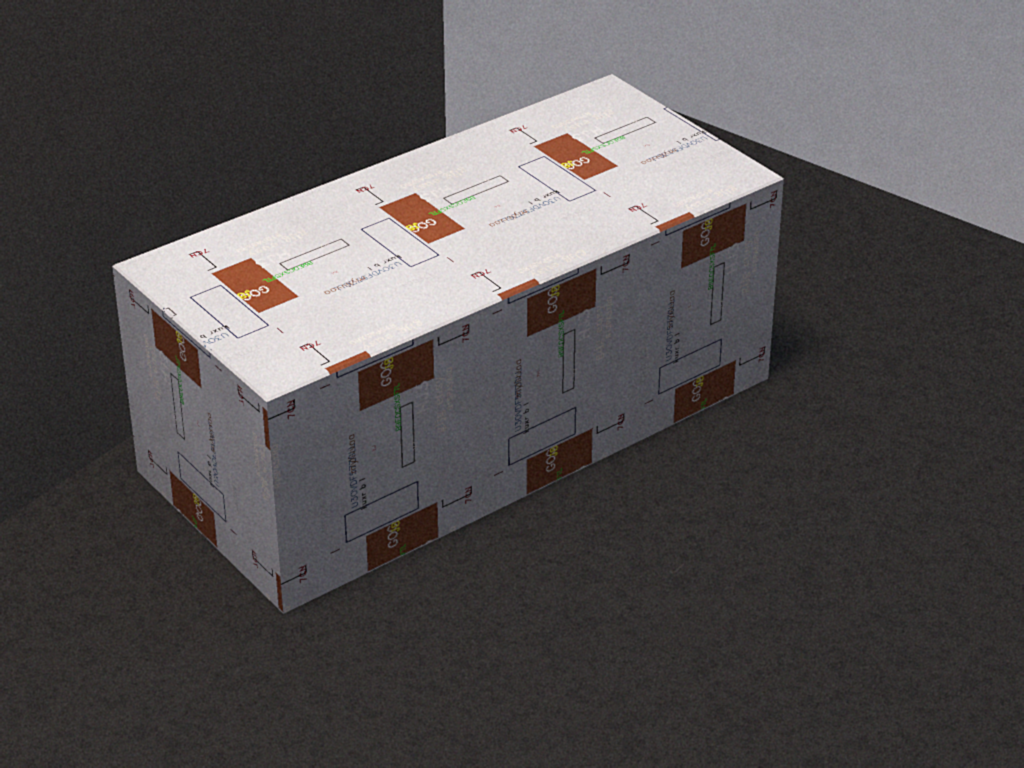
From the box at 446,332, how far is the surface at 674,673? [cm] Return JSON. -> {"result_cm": 14.1}
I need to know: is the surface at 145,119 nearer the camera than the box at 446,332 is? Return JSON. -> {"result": false}
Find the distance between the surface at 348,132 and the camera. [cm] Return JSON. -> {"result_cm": 117.6}
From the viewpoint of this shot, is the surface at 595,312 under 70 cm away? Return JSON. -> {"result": false}
